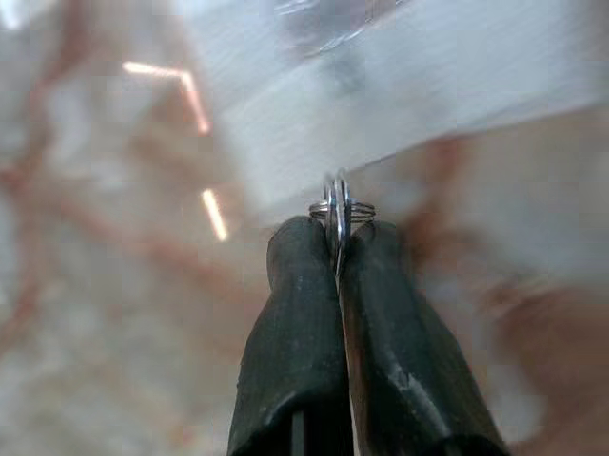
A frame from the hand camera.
Question: Need depth of the surface at (18, 324) from the camera. A rough figure will do. Use a full sentence.
Answer: The surface at (18, 324) sits 10 inches from the camera.

Question: Quick one: depth of the surface at (103, 63)? A rough figure will do. Use a full sentence.
Answer: By my estimate, the surface at (103, 63) is 6 inches from the camera.

Question: Can you tell me whether the surface at (44, 261) or the surface at (551, 80) is closer to the camera? Use a full sentence.
Answer: Of the surface at (44, 261) and the surface at (551, 80), the one in front from the camera's view is the surface at (551, 80).

Question: How far back is the surface at (179, 428) relative to the surface at (522, 225), as seen by the camera? A rough figure will do. Use a full sentence.
Answer: Relative to the camera, the surface at (179, 428) is deeper than the surface at (522, 225) by 5 inches.

Question: If I'm looking through this camera, how far away is the surface at (349, 171)? A rough figure will do. Use a full sentence.
Answer: The estimated depth of the surface at (349, 171) from the camera is 5 inches.

